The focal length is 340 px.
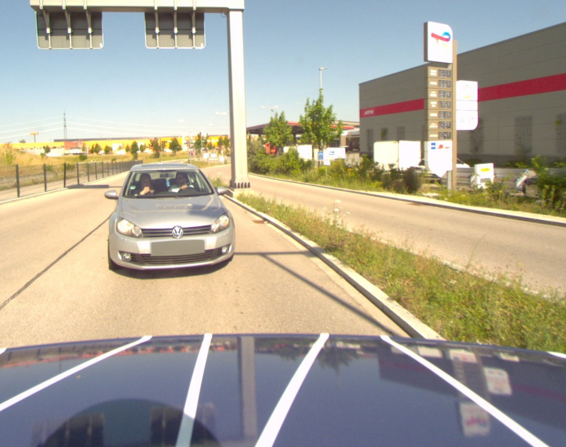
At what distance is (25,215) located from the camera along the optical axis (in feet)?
29.8

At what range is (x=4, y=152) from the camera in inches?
1239

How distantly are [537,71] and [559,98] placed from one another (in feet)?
7.35

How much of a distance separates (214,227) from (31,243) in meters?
4.56

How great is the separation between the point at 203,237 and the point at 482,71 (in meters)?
31.1

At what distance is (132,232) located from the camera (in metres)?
4.04

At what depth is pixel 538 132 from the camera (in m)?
26.0

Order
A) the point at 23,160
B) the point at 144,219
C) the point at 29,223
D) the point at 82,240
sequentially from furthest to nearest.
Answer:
the point at 23,160
the point at 29,223
the point at 82,240
the point at 144,219

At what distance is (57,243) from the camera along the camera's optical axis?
20.6 feet

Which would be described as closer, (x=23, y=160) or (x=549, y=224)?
(x=549, y=224)

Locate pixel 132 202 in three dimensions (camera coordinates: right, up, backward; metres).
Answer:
(-2.64, 0.33, -5.63)

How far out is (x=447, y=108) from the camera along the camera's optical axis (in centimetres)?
1379

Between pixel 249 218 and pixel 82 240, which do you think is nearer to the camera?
pixel 82 240

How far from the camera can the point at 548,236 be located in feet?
26.7

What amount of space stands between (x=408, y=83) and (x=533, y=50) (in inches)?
435

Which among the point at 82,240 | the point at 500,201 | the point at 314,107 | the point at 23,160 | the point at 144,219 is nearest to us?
the point at 144,219

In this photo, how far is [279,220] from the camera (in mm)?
8498

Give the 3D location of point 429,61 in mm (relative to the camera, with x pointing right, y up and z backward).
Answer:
(4962, 5746, -12662)

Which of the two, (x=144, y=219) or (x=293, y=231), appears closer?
(x=144, y=219)

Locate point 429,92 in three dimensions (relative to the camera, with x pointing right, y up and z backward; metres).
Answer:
(4.99, 4.69, -12.94)

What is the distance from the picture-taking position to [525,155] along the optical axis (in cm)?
2687

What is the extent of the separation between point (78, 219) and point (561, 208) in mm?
13722

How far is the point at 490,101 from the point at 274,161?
16399 mm
